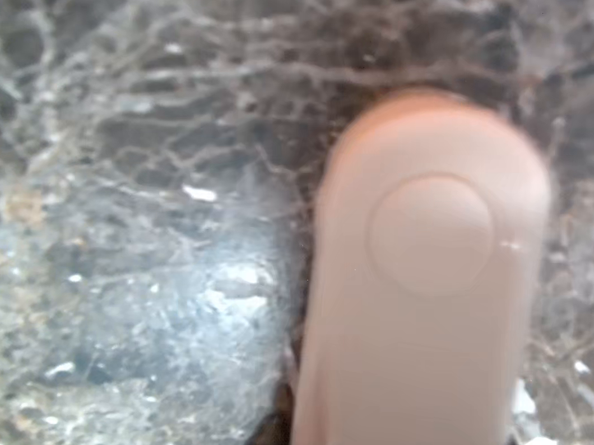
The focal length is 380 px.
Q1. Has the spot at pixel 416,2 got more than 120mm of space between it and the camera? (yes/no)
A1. No

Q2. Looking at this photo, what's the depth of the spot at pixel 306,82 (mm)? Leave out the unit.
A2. 69

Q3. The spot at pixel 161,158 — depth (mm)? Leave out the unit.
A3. 80

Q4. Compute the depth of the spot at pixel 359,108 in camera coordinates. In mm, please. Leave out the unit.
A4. 68

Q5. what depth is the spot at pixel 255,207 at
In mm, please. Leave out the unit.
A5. 80

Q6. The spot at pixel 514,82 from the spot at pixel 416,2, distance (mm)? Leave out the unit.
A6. 22

